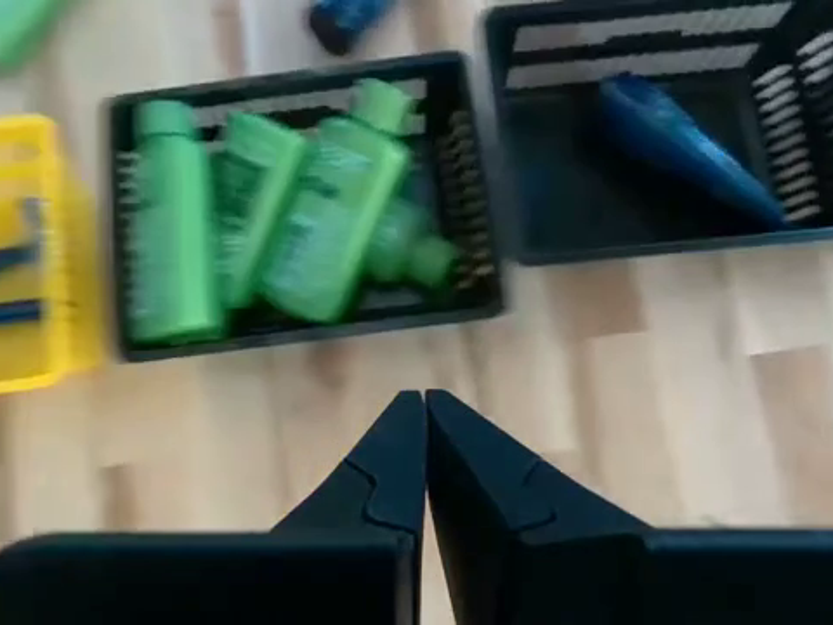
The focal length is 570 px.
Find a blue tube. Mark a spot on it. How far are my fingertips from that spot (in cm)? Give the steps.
Where the fingertips would meet: pixel (432, 409), depth ≈ 10.9 cm
Blue tube: pixel (688, 143), depth ≈ 23.9 cm
Forward = object depth - fingertip depth = 23.9 - 10.9 = 13.0 cm
Right of the fingertips ≈ 12.2 cm
Down from the fingertips ≈ -9.1 cm
Straight-line distance = √(forward² + right² + down²) = √(13.0² + 12.2² + (-9.1)²) = 20.0 cm
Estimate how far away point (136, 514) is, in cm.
25.6
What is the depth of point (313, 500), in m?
0.064
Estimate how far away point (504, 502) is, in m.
0.063
